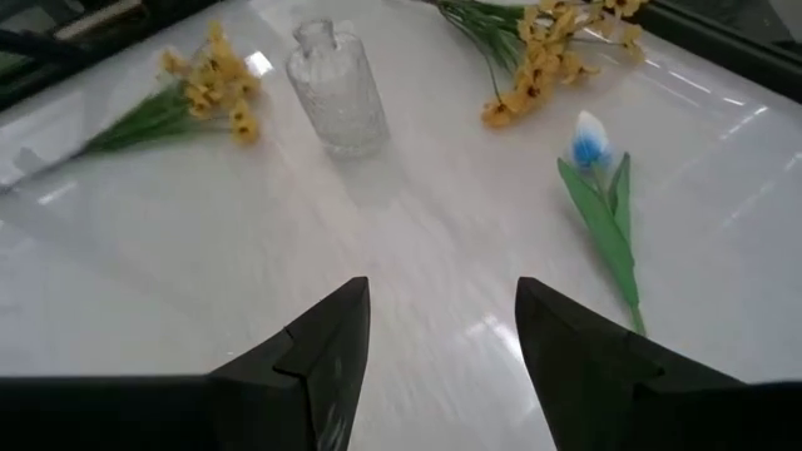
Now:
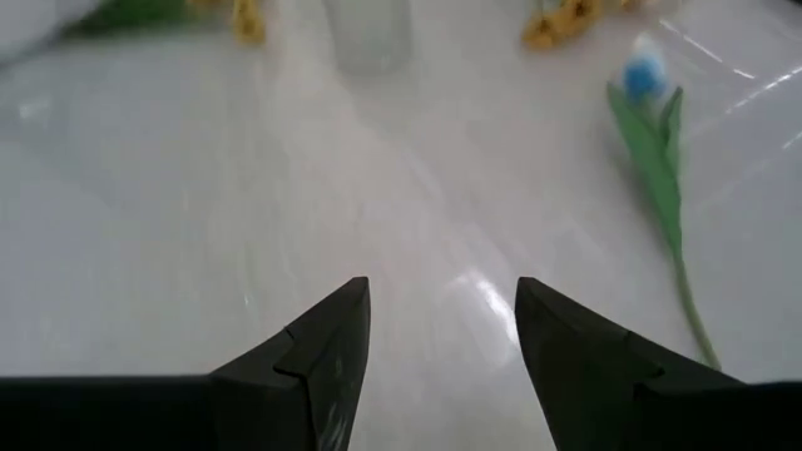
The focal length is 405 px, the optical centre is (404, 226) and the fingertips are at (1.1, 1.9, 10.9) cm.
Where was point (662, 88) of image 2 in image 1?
[608, 158]
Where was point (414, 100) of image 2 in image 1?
[391, 180]
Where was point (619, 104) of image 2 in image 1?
[570, 176]
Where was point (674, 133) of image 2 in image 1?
[623, 198]
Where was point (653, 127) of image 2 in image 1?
[602, 195]
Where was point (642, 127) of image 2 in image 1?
[592, 195]
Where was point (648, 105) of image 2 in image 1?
[596, 175]
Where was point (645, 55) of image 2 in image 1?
[589, 131]
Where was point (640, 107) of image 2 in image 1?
[589, 177]
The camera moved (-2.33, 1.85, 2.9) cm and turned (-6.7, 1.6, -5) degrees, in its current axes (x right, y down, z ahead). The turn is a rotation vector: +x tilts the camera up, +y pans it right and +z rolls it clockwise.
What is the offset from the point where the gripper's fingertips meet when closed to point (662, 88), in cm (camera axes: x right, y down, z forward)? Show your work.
In image 1: (608, 158)
Lens distortion: small
Corrected for the turn = (608, 158) rotated by (6.7, -1.6, 5) degrees = (606, 127)
Disparity in x = 606 - 662 = -56 px
Pixels from centre = 606 - 404 = 202 px
Depth = (focal length * move right - pixels from centre * move ahead) / disparity = (405 * (-2.33) - 202 * 2.9) / (-56) = (-943.65 - 585.8) / (-56) = -1529.45 / (-56) = 27.3 cm
Right of the camera ~ 17.6 cm
Down from the camera ~ -9.5 cm
From the fingertips = (right, down, depth) - fingertips = (17.6, -9.5, 27.3) - (1.1, 1.9, 10.9) = (16.5, -11.4, 16.4) cm
Is that point where the fingertips would close? no
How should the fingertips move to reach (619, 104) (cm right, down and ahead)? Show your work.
In image 1: (570, 176)
Lens distortion: small
Corrected for the turn = (570, 176) rotated by (6.7, -1.6, 5) degrees = (566, 142)
Disparity in x = 566 - 619 = -53 px
Pixels from centre = 566 - 404 = 162 px
Depth = (focal length * move right - pixels from centre * move ahead) / disparity = (405 * (-2.33) - 162 * 2.9) / (-53) = (-943.65 - 469.8) / (-53) = -1413.45 / (-53) = 26.7 cm
Right of the camera ~ 14.4 cm
Down from the camera ~ -8.1 cm
From the fingertips = (right, down, depth) - fingertips = (14.4, -8.1, 26.7) - (1.1, 1.9, 10.9) = (13.3, -10.0, 15.8) cm
Is that point where the fingertips would close? no
